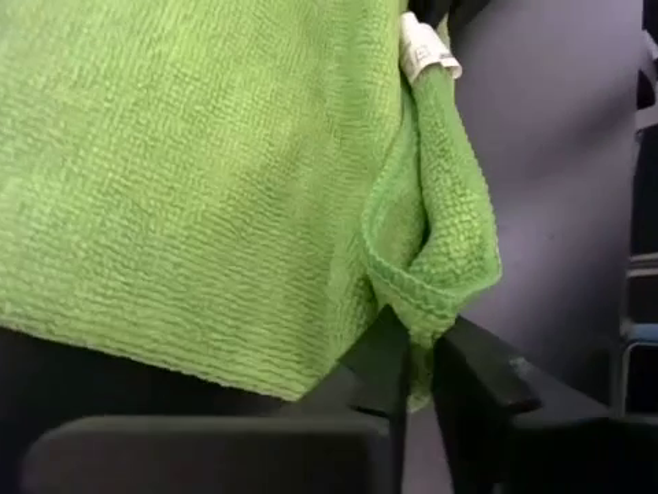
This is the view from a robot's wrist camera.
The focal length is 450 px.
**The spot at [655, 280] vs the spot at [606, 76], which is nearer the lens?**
The spot at [606, 76].

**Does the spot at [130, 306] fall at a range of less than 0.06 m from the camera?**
Nope.

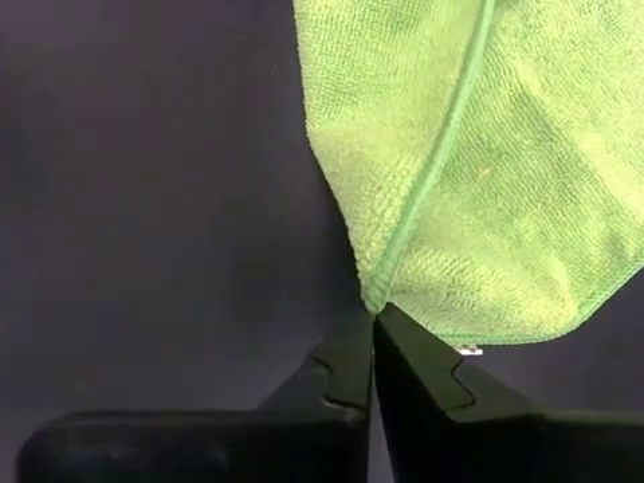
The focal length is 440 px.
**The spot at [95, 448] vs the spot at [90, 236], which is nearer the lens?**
The spot at [95, 448].

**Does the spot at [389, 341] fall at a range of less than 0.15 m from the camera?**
Yep.

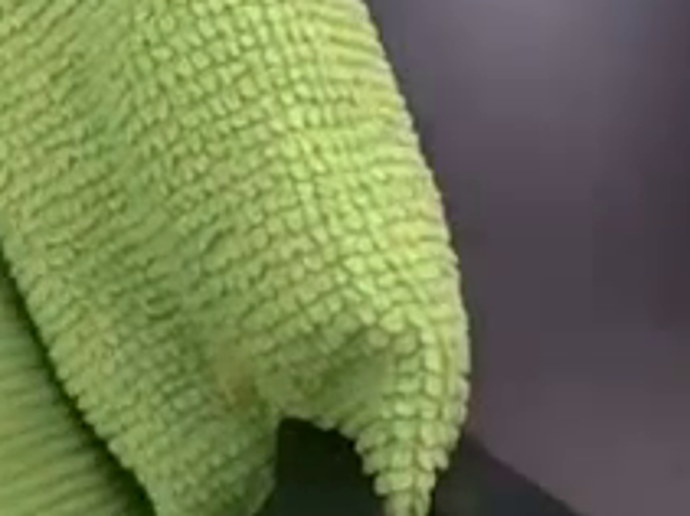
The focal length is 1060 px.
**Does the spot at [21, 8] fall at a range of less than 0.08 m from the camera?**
Nope.

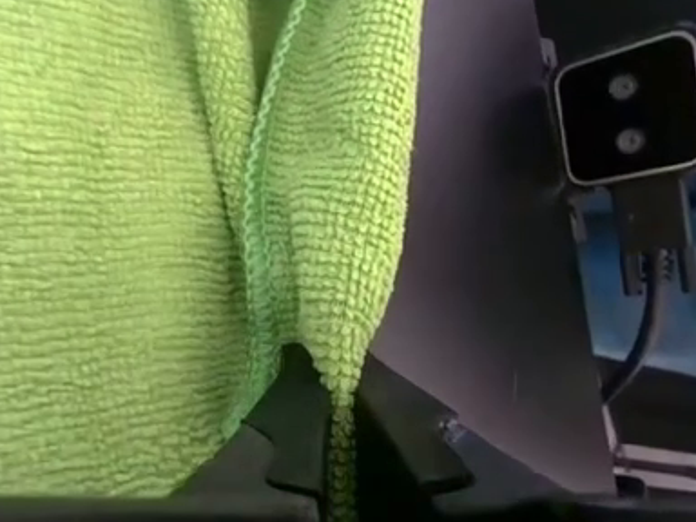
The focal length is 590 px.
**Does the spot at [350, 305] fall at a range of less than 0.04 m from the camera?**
Nope.

